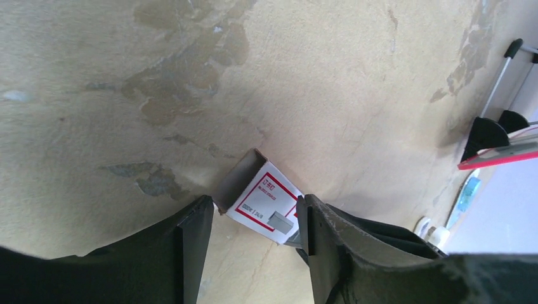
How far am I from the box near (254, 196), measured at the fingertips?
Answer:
0.6 in
